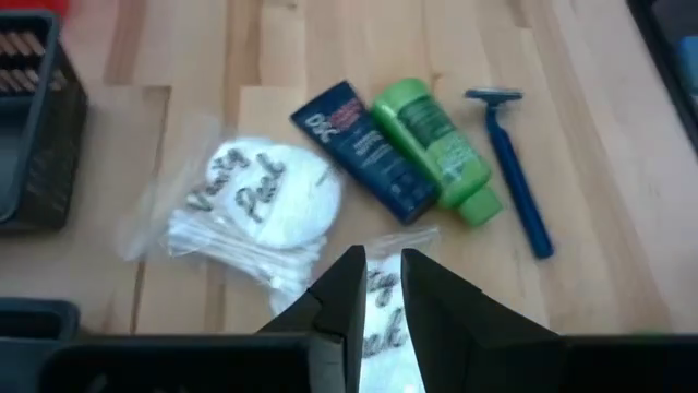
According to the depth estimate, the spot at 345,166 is 21 centimetres from the camera.
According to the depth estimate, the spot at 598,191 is 23 centimetres from the camera.
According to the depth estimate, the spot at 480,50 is 26 centimetres from the camera.
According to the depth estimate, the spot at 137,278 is 18 centimetres from the camera.
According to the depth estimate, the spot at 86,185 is 20 centimetres from the camera.
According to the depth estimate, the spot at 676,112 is 26 centimetres from the camera.
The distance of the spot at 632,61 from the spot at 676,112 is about 5 centimetres.
